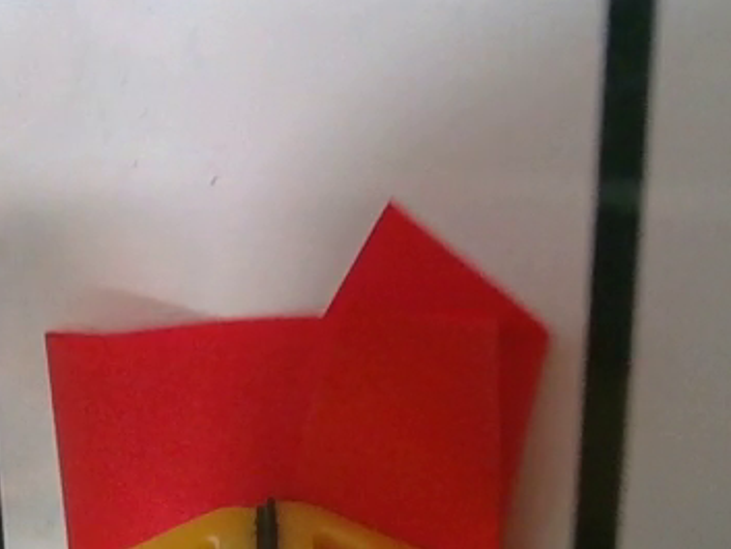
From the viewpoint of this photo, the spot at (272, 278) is 0.091 meters away.
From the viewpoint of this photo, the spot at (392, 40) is 0.078 meters away.
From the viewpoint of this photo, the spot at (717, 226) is 0.065 meters away.
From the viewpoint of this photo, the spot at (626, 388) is 0.071 meters away.
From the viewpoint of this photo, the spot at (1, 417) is 0.129 meters away.
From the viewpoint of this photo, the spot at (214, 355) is 0.095 meters away.
